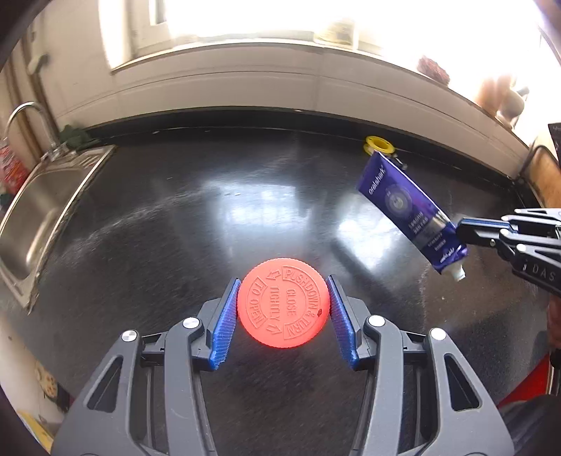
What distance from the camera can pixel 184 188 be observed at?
287 millimetres

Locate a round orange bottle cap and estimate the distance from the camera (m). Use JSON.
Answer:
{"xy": [283, 303], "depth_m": 0.106}

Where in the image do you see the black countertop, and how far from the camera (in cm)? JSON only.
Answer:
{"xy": [210, 218], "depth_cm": 25.9}

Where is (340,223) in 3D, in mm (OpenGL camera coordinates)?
(75, 5, -265)

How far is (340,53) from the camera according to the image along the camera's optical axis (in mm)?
268

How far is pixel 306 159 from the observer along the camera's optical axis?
1.114ft

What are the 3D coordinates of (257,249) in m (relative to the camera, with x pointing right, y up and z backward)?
(-0.026, -0.024, -0.237)

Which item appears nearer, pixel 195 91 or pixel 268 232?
pixel 268 232

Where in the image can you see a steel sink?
[31, 218]

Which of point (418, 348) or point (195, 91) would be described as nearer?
point (418, 348)

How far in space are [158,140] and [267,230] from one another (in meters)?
0.32

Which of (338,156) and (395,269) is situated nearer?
(395,269)

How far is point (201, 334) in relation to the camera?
74mm

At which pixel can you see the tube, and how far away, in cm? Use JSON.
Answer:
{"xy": [410, 207], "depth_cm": 18.2}

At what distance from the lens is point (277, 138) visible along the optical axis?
0.37 metres

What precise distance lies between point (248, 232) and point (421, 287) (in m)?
0.23

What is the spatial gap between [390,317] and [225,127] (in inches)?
16.82

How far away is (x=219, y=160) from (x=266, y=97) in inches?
6.21

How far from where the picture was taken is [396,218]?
199 mm

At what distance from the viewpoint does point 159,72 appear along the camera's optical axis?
29.5cm

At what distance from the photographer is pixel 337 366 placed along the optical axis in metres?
0.17
